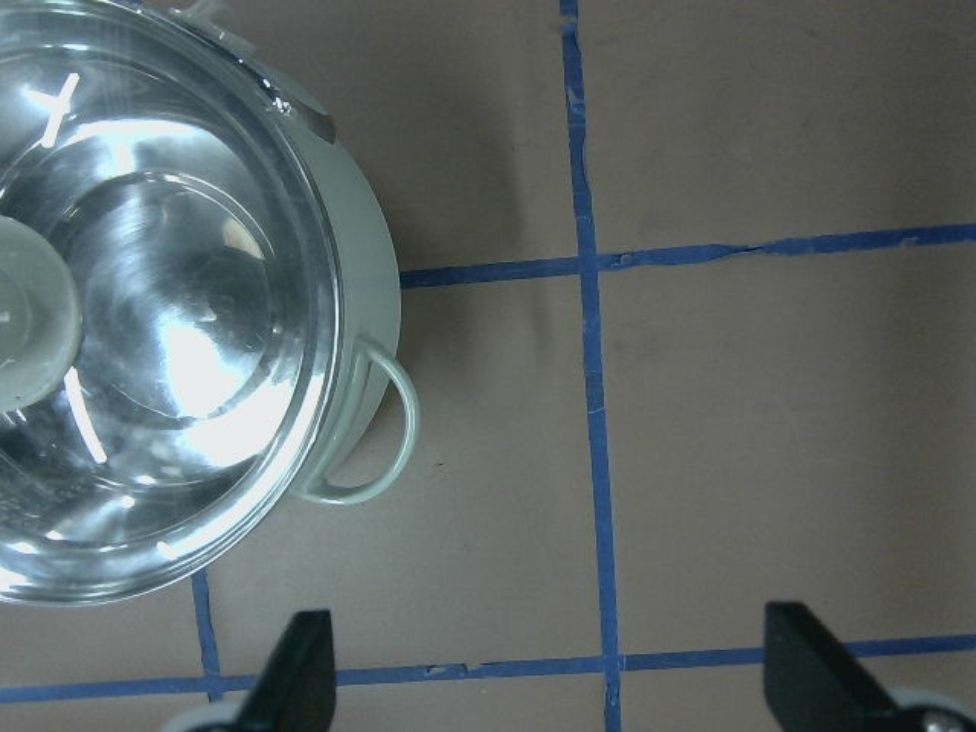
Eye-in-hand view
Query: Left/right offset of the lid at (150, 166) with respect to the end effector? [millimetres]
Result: Left: 179 millimetres
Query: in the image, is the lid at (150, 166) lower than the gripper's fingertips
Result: No
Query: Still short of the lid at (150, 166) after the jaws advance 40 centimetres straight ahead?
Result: No
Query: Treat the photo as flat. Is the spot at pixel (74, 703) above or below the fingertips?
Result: Below
